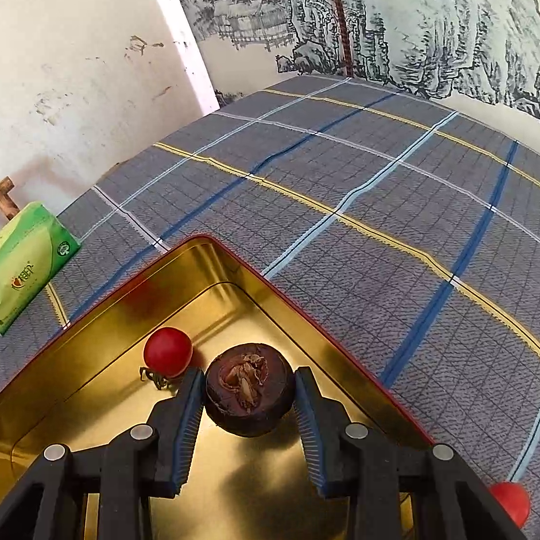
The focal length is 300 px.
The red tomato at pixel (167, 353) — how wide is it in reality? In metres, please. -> 0.027
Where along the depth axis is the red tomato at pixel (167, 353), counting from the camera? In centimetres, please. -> 15.7
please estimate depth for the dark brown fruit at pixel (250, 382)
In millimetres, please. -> 108
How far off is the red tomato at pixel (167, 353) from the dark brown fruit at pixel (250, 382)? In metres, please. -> 0.066
